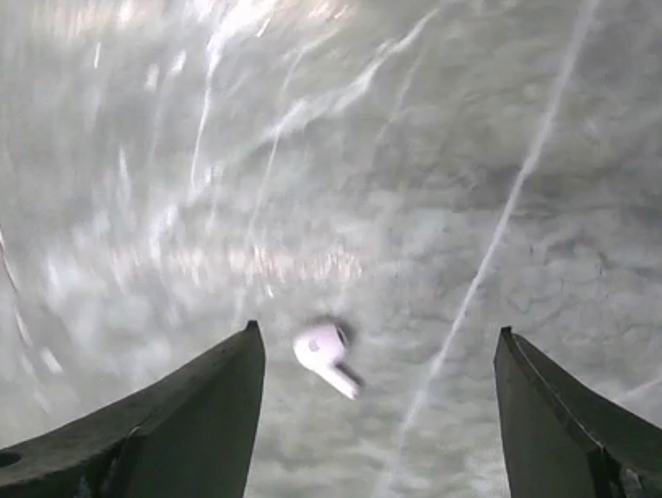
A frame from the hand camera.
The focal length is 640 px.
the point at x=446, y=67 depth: 19.8 centimeters
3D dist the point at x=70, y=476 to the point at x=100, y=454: 0.9 centimeters
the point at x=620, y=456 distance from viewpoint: 7.3 centimeters
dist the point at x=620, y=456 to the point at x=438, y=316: 15.1 centimeters
